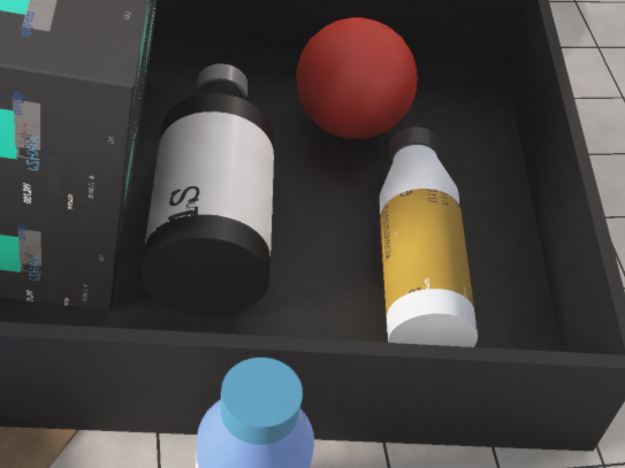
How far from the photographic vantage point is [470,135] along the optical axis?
646 mm

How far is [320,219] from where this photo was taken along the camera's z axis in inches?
23.02

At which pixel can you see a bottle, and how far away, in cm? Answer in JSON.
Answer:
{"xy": [424, 247], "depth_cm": 51.9}

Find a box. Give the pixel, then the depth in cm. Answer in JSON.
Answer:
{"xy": [48, 115], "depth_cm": 40.3}

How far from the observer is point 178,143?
53.2 cm

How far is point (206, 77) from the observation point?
1.932 ft

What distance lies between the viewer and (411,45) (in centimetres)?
67.9

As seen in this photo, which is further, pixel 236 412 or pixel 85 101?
pixel 85 101

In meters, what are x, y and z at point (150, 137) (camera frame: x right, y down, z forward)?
(-0.098, -0.058, 0.614)

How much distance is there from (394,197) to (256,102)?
138mm

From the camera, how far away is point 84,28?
0.40 meters

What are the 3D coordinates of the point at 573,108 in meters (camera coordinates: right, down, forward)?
(0.147, -0.070, 0.562)

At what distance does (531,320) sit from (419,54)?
22.0 cm

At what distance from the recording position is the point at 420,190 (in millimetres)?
546

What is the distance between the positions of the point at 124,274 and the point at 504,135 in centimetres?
26.2

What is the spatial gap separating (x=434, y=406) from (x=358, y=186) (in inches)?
6.88

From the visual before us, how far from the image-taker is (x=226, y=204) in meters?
0.50
